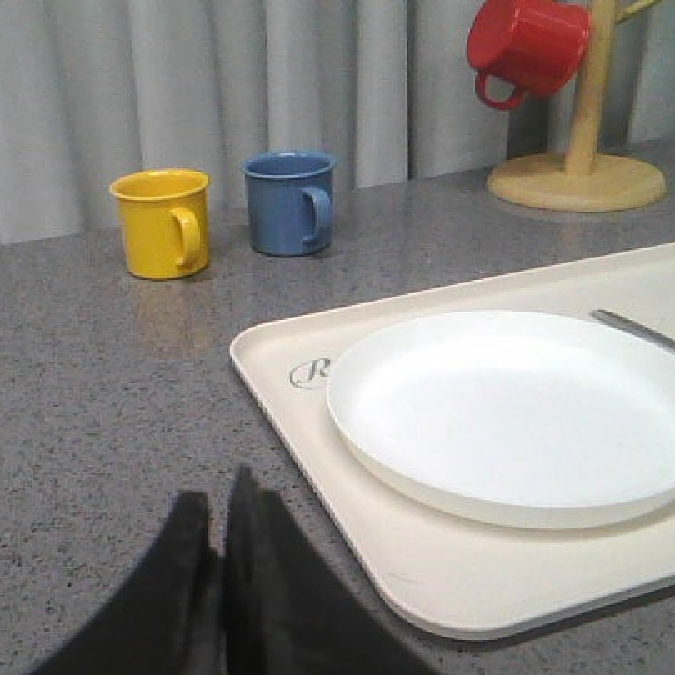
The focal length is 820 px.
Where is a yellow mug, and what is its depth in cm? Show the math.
Pixel: (159, 200)
Edge pixels: (122, 224), (207, 224)
Span in the image = 207 - 122 = 85 px
Real span ~ 6.5 cm
Distance from the camera = focal length * real span / span in the image = 820 * 6.5 / 85 = 62.7 cm
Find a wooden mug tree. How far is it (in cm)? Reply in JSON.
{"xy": [582, 179], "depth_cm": 74.0}
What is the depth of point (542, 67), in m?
0.665
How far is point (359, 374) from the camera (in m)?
0.454
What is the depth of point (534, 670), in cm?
28.5
